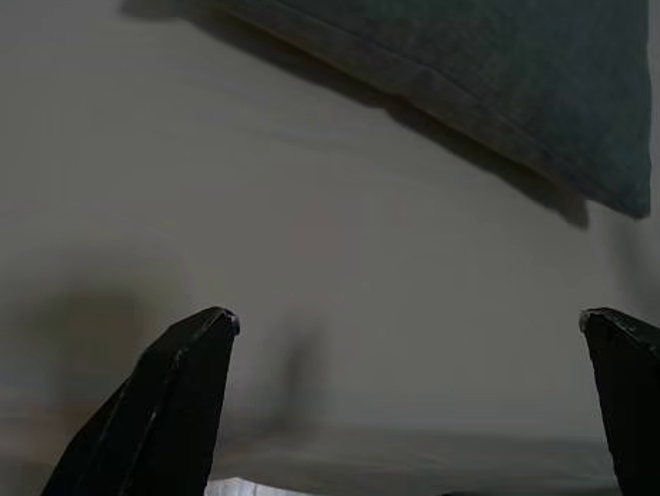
Question: How far from the camera would you say the point at column 299, row 246 is?
Answer: Its depth is about 286 millimetres.

Question: distance camera the point at column 430, row 408
Answer: Depth: 281 millimetres.

Question: Q: distance between the point at column 413, row 160 and the point at column 299, row 246?
Answer: ~80 millimetres

Question: What distance is the point at column 186, row 107 from the camera at?
Answer: 295 millimetres.

Question: what is distance of the point at column 93, row 232 to the camera
Answer: I'd estimate 263 millimetres.

Question: So how far away from us is the point at column 413, row 160 in this picture?
Answer: Its depth is about 314 millimetres.

